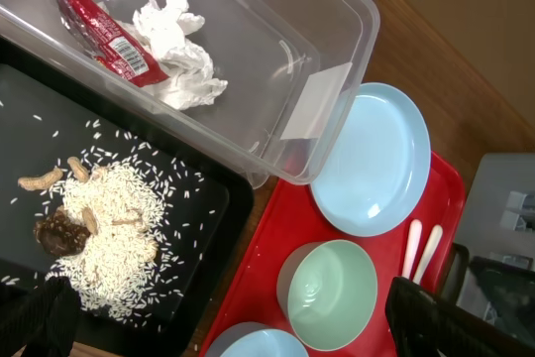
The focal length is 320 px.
If this photo were mirrored left to right, would the red-and-white wrapper near x=112, y=48 end up on the right half?
=> yes
If the red-and-white wrapper near x=112, y=48 were knocked straight sideways toward the closer of the photo's left and right edges, which edge would it head for, right or left?
=> left
